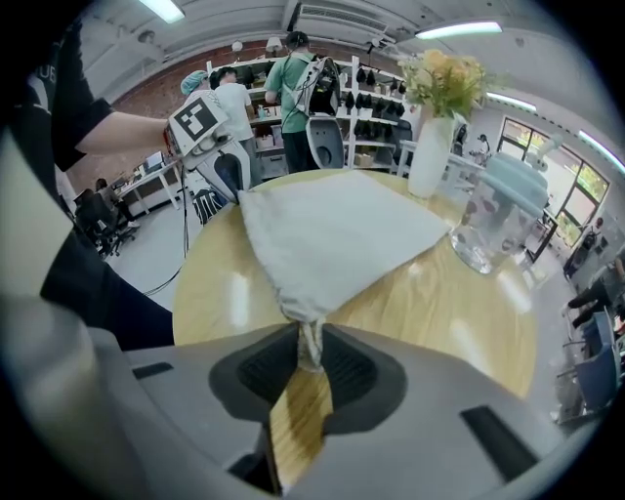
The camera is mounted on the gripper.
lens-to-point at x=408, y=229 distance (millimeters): 199
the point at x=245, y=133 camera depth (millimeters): 1322
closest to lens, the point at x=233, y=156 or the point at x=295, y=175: point at x=233, y=156
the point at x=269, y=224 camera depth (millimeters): 203
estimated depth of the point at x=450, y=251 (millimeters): 168
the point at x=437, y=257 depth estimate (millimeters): 162
